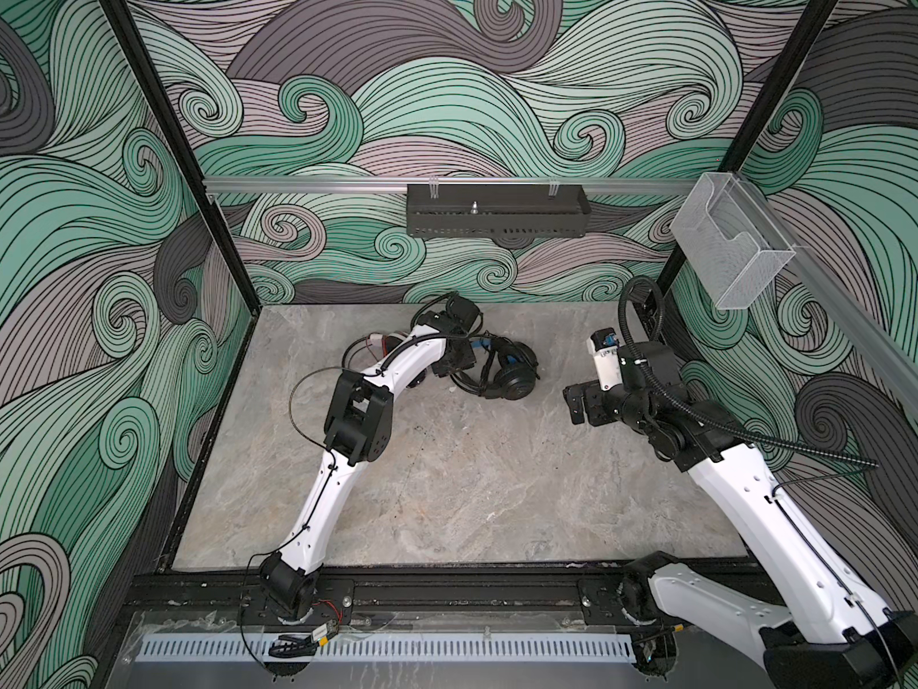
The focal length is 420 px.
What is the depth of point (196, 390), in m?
0.989
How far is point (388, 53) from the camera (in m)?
0.800
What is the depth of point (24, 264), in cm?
57.5
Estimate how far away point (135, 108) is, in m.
0.799
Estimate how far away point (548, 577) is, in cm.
78.6
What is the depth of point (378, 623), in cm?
72.9
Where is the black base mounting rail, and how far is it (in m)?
(457, 605), 0.761 m
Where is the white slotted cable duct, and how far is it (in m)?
(150, 648), 0.706 m
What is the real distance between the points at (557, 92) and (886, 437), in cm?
81.2
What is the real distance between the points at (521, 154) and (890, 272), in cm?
66.8
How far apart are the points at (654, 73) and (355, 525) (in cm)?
108.1
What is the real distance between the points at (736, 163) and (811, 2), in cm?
28.0
